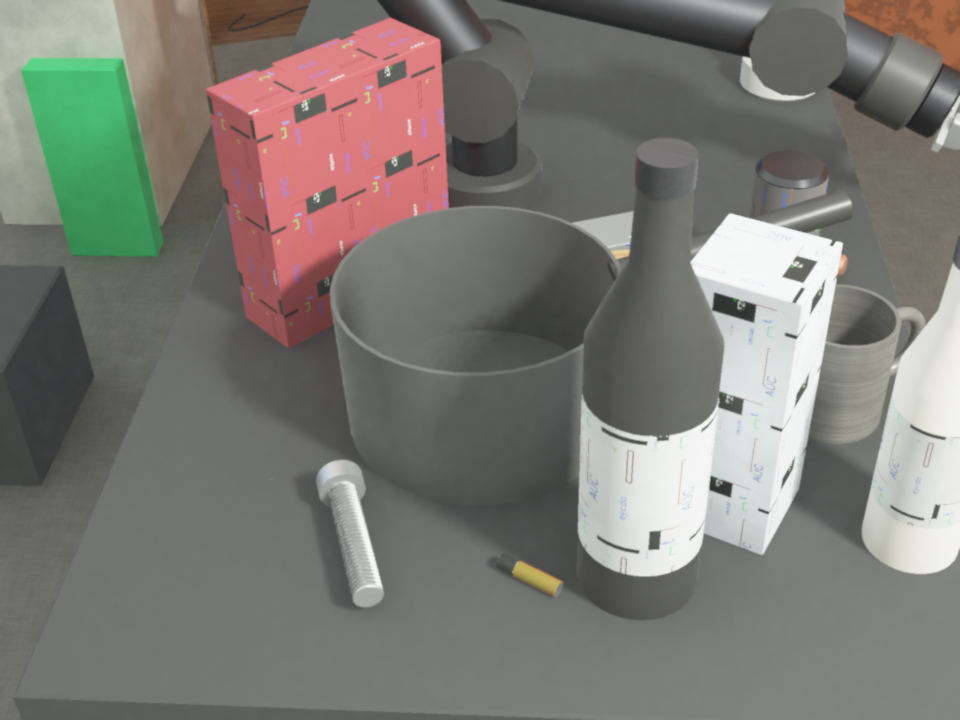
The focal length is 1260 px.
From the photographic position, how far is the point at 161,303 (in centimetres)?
237.6

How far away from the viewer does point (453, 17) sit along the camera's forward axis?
104.8 centimetres

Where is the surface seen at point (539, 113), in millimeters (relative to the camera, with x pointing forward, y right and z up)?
(1292, 61, 252)

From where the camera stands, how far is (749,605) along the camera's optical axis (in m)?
0.776

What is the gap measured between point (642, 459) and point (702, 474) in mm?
46

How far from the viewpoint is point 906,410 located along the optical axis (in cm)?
73.2

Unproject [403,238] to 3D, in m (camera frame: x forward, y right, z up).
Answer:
(0.927, -0.056, 0.089)

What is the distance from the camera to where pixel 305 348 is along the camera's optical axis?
993 mm

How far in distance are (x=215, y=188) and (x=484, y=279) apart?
185.3 centimetres

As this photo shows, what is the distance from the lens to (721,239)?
2.419 feet

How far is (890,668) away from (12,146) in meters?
2.190

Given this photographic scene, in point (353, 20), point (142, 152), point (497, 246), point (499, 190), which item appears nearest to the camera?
point (497, 246)

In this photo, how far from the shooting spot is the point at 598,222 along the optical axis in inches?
41.45

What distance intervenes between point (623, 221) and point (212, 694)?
0.523m

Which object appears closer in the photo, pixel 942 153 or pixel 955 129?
pixel 955 129

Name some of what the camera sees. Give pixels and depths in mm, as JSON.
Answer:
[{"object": "pot", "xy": [482, 322], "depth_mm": 993}, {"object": "battery", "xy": [529, 574], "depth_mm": 789}]

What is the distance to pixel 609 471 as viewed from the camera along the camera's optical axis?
0.704 m

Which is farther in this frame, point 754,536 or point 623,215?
point 623,215
